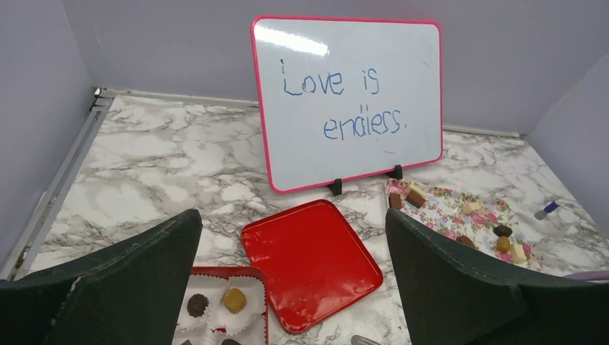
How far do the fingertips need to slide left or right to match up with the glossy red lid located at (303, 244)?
2 mm to the right
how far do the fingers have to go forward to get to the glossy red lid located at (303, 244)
165 mm
